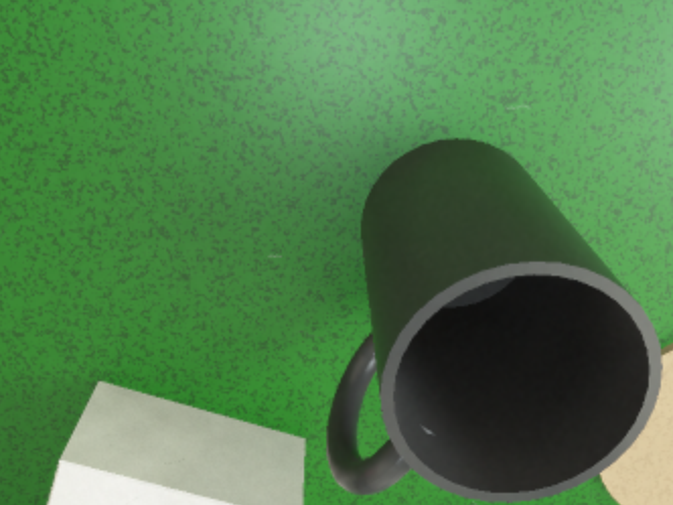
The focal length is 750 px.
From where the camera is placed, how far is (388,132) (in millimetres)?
254

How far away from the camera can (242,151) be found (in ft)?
0.840

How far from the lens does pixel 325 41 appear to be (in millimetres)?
242

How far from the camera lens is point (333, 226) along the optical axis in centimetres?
26.7

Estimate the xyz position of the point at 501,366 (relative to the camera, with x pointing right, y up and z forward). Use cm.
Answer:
(5.3, -3.6, 23.4)

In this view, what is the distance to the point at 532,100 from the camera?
0.250 metres

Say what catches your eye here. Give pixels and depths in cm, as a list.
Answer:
- mug (499, 349): 24.2 cm

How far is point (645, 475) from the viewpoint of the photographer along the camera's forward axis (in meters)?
0.308

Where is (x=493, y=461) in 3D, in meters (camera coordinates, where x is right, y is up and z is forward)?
(0.042, -0.055, 0.193)

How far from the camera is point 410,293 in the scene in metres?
0.172

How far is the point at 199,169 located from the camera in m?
0.258
